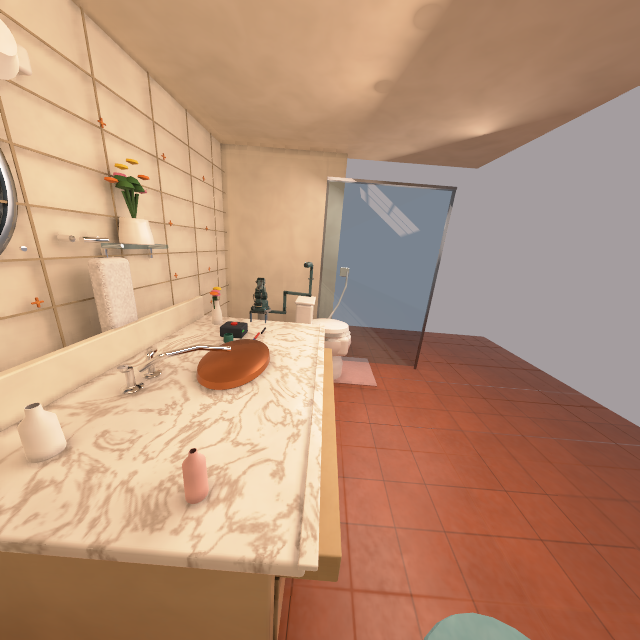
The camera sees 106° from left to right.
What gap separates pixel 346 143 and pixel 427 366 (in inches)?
123.20

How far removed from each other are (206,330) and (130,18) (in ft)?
6.18

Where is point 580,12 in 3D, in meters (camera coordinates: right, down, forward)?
(1.189, -1.404, 1.084)

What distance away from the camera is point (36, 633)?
2.802ft

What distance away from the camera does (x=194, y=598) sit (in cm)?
76.3

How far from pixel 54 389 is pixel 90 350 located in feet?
0.72

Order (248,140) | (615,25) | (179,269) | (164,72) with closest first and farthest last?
(615,25), (164,72), (179,269), (248,140)

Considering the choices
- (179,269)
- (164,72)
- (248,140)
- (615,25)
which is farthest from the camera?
(248,140)

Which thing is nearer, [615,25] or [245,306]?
[615,25]

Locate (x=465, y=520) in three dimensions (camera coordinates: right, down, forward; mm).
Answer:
(939, 1294, 1533)

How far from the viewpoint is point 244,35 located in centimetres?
135.1

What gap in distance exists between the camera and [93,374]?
1.25 m

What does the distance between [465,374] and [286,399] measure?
320.9 cm

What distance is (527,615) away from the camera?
1142 mm

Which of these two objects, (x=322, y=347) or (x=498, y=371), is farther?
(x=498, y=371)

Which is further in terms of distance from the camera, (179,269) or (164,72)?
(179,269)

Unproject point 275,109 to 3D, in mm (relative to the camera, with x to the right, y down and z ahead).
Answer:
(-390, -1845, 2081)

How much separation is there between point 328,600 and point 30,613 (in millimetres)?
1136

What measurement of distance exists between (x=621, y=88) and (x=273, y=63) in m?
2.24

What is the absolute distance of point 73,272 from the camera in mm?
1343

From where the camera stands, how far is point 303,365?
61.67 inches

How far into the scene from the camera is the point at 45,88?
114.7cm

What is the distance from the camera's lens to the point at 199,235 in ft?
8.63
